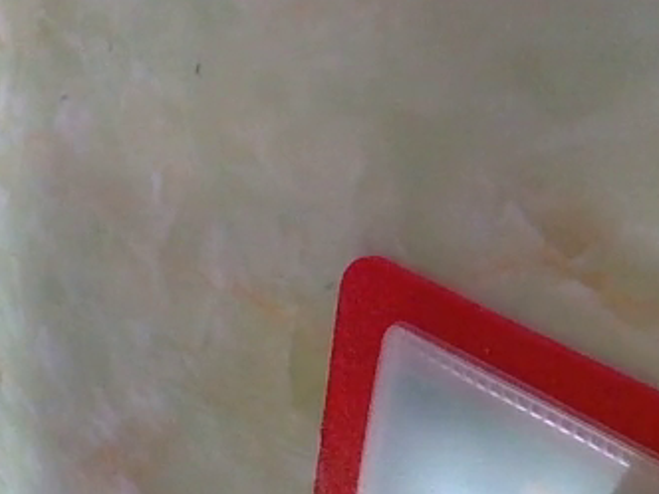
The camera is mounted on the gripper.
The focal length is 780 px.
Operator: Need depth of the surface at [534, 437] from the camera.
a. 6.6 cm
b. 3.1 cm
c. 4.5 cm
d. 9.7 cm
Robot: d.
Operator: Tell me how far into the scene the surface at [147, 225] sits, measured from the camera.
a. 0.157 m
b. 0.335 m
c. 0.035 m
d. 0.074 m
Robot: a.
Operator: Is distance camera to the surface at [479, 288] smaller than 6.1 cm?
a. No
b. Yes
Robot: a.
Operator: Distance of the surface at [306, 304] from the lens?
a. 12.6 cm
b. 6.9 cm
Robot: a.
